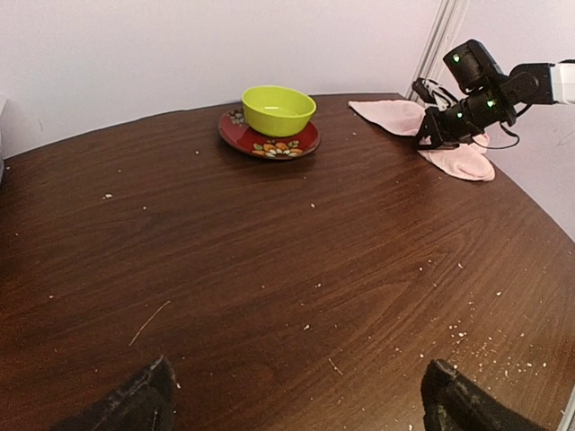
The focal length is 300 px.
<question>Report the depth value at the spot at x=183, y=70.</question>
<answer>That's 428 mm.</answer>
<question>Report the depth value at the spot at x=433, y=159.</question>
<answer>That's 515 mm.</answer>
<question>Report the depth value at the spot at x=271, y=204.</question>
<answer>That's 357 mm.</answer>
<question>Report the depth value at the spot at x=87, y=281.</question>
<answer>That's 239 mm.</answer>
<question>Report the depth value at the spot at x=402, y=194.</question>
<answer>That's 425 mm.</answer>
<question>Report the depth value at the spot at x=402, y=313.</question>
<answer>That's 285 mm.</answer>
